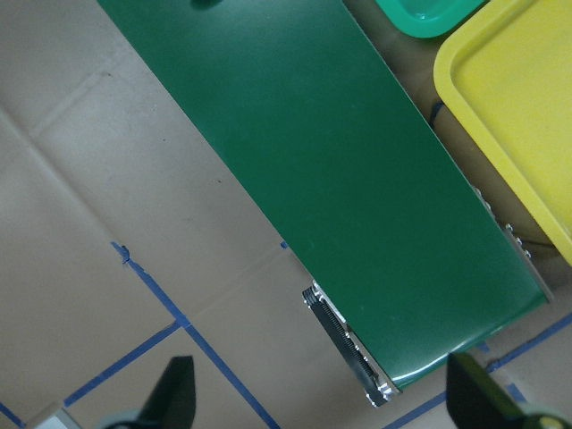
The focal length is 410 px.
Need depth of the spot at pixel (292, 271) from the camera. 42.9 cm
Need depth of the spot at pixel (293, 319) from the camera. 44.0 cm
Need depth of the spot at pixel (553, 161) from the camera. 38.9 cm
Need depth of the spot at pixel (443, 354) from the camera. 36.3 cm
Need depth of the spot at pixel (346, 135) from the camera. 32.8 cm
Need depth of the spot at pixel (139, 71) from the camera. 39.6 cm
